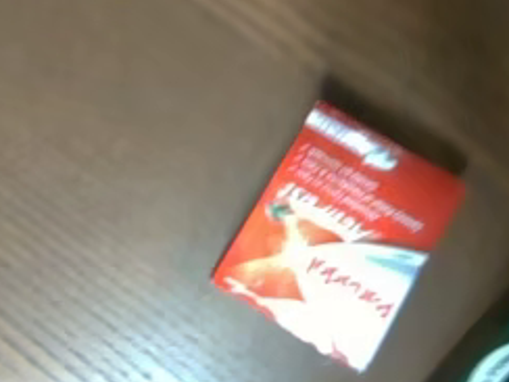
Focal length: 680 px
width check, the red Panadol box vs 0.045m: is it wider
yep
